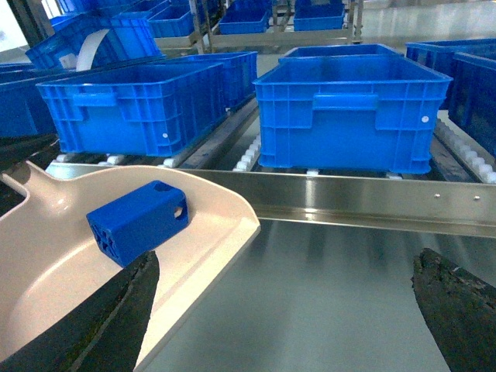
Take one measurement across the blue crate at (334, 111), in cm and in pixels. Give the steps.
Actual size ≈ 29.5 cm
Endpoints: (259, 108), (436, 116)
Size in pixels = √((436 − 259)² + (116 − 108)²) = 177 px
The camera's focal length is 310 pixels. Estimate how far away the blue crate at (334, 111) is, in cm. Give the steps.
Depth = focal length × actual size / size in pixels = 310 × 29.5 / 177 = 51.7 cm
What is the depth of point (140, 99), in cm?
63.8
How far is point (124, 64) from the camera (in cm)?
112.5
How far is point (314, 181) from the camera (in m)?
0.533
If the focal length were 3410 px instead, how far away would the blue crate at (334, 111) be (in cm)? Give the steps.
Depth = focal length × actual size / size in pixels = 3410 × 29.5 / 177 = 568.3 cm
